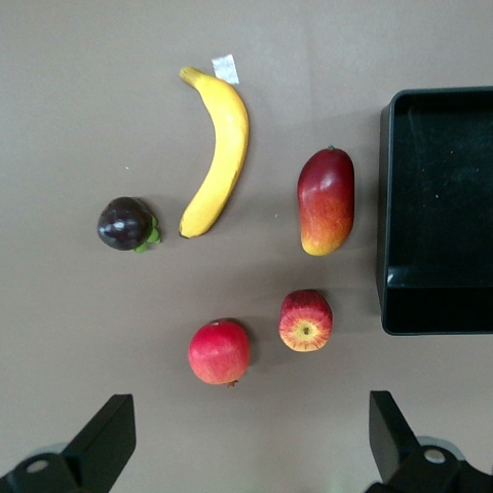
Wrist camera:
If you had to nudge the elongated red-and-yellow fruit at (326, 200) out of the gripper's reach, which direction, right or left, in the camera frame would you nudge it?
right
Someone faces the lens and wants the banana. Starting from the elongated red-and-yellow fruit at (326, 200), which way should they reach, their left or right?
right
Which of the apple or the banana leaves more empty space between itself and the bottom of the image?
the banana
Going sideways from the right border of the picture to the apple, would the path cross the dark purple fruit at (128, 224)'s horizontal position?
no
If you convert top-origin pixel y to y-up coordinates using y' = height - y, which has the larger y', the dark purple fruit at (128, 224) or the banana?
the banana
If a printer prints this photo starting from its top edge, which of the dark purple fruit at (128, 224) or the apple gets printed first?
the dark purple fruit
